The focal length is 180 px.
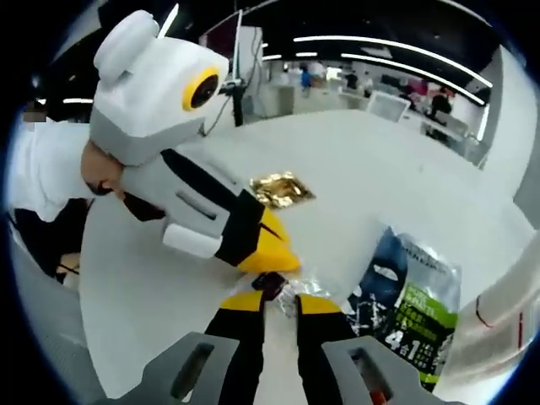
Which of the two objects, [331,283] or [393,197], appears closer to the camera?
[331,283]

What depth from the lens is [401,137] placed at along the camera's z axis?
46.9cm

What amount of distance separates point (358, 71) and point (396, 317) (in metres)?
4.159

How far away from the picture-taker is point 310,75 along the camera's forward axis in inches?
82.69

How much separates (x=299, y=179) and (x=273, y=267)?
0.150 meters

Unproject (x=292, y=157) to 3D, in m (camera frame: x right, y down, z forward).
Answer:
(0.018, -0.090, 0.293)

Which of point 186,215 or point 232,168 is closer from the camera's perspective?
point 186,215

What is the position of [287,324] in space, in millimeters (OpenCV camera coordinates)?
(4, 79, 105)

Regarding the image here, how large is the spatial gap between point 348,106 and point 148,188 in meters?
2.558

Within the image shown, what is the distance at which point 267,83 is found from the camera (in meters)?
2.624

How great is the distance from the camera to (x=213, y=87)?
2.99 inches

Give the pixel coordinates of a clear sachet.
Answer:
(291, 294)

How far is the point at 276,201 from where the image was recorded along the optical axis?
0.667ft

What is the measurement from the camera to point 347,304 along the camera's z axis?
0.368 feet

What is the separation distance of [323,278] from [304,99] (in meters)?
2.714

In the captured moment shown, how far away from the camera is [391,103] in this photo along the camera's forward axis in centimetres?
115.7

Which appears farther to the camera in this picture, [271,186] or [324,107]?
[324,107]

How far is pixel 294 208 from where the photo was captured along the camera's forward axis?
19.5 cm
